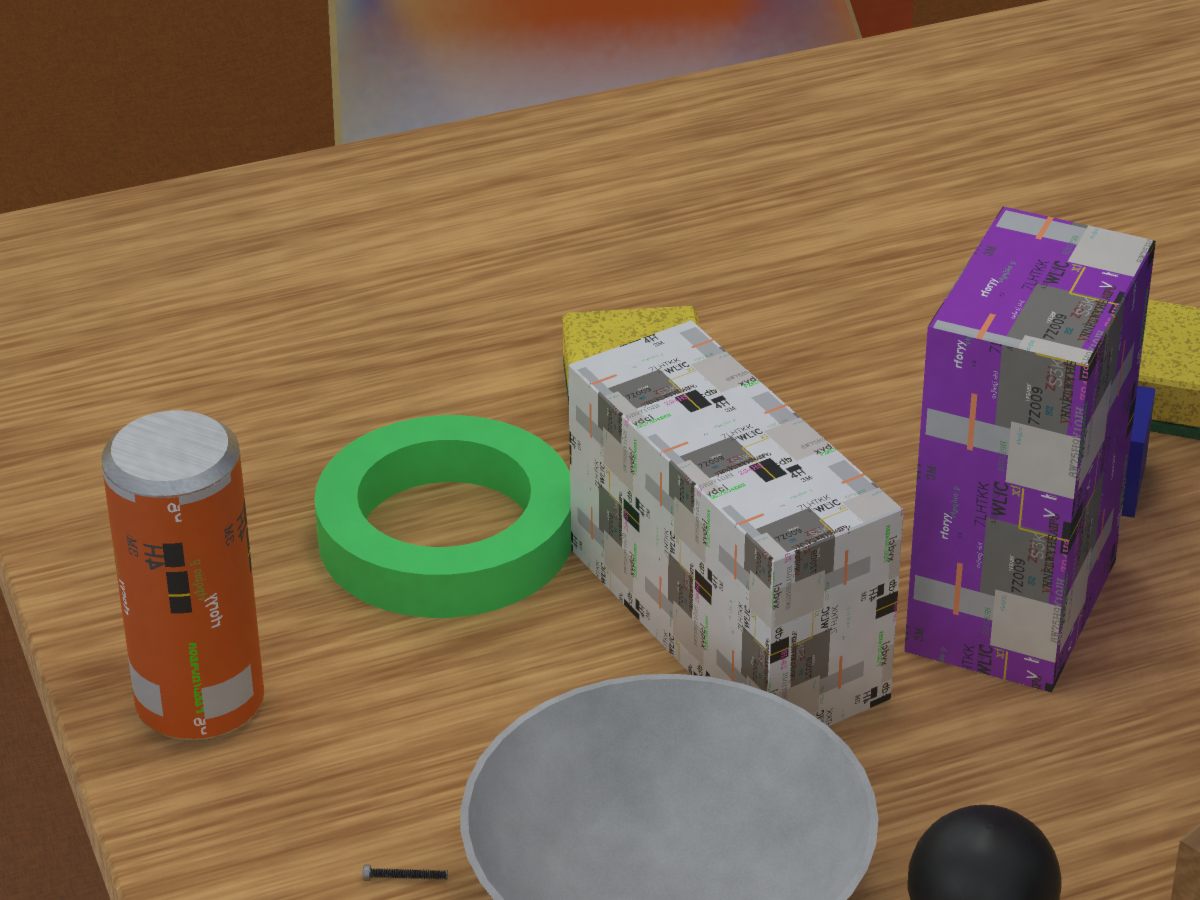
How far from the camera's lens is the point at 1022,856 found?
108.3 cm

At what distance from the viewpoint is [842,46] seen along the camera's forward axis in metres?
1.66

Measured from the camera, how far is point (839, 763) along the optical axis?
1.14 m

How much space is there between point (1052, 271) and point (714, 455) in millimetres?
152

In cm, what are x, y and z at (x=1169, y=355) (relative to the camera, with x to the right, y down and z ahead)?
(26.2, -4.3, 136.9)

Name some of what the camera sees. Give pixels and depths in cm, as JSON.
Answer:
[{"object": "box", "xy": [732, 524], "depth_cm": 116.1}, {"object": "can", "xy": [184, 574], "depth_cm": 115.4}]

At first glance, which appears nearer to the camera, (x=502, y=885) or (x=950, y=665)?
(x=502, y=885)

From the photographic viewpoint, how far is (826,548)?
1154 mm

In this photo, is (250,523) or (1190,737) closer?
(1190,737)

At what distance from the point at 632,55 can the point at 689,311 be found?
107.1 centimetres

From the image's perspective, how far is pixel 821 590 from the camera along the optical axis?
116.6 cm

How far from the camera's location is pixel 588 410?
1.24m

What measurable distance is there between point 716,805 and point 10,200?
2.11 meters

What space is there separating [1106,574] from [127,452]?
0.43 m

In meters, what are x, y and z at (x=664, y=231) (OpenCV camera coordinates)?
(0.033, -0.111, 1.510)

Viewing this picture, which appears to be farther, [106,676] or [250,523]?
[250,523]

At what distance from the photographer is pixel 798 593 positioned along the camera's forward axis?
1159 millimetres

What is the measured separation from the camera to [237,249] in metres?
1.50
